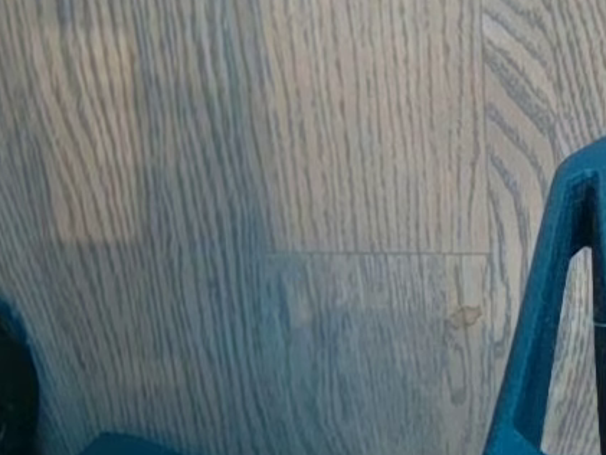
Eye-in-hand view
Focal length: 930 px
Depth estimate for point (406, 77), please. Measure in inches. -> Approximately 18.4 inches.
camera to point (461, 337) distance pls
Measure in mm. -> Approximately 524 millimetres.
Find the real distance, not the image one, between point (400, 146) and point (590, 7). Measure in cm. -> Approximately 12.1 centimetres.
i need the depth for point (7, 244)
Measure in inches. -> Approximately 22.7 inches.
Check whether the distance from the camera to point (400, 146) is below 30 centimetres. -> No.
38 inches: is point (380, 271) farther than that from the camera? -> No.
